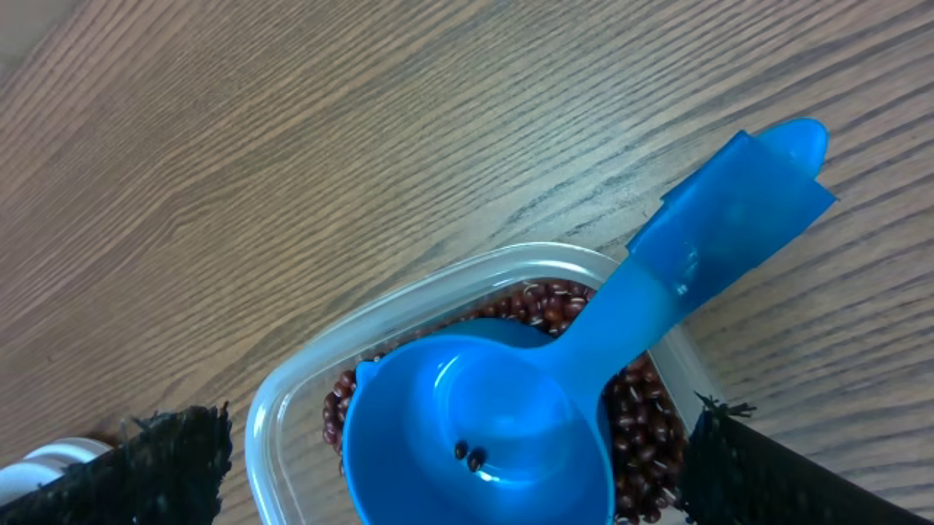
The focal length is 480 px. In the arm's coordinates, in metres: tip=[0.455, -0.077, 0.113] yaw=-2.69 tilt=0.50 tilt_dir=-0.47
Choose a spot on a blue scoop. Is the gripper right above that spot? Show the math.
Blue scoop: at (461, 387)
Going straight down, the gripper lands at: (551, 330)
Gap right in the image ~ -0.030 m
Gap up in the image ~ -0.018 m
Image right, in the arm's axes = (cos(yaw), sin(yaw)) = (cos(-2.69), sin(-2.69)) = (-0.900, -0.436)
Image up, in the arm's axes = (-sin(yaw), cos(yaw)) = (0.436, -0.900)
Move = gap right * image right + gap up * image up = -0.030 * (-0.900, -0.436) + (-0.018) * (0.436, -0.900) = (0.019, 0.029) m
Goal = tip + move = (0.455, -0.077) + (0.019, 0.029) = (0.474, -0.048) m
Length of the move = sqrt(0.019**2 + 0.029**2) = 0.035 m
Lined up (within 0.02 m)? 0.035 >= 0.02, so no
